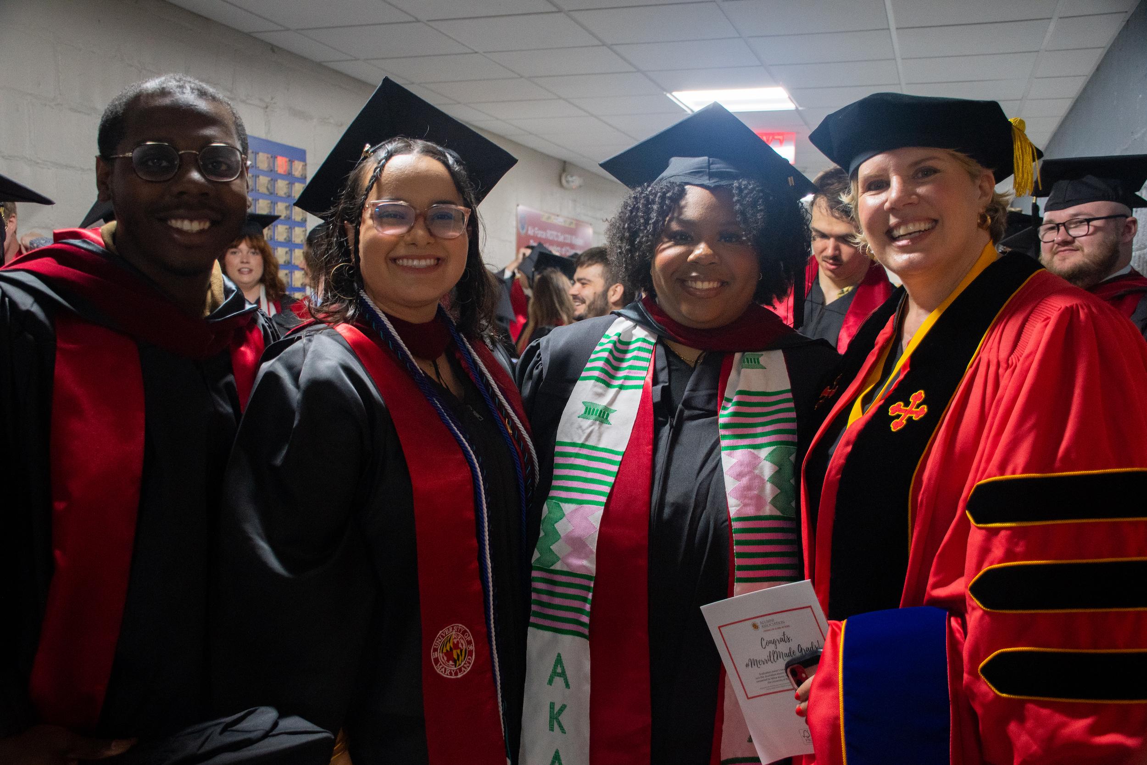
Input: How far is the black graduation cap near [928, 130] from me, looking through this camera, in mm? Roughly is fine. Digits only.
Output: 1192
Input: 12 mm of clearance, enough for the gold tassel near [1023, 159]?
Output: no
